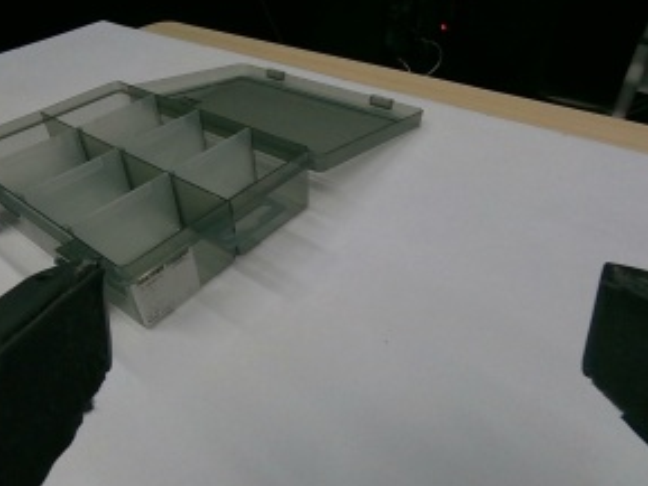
The camera depth at the surface at (x=61, y=388) is 63 mm.
The camera depth at the surface at (x=373, y=375) is 209 mm.
The camera depth at the surface at (x=122, y=446) is 186 mm.
The camera depth at the surface at (x=505, y=207) is 297 mm.
The camera depth at the surface at (x=131, y=402) is 200 mm.
The camera depth at the surface at (x=460, y=442) is 184 mm.
The depth of the surface at (x=516, y=451) is 181 mm.
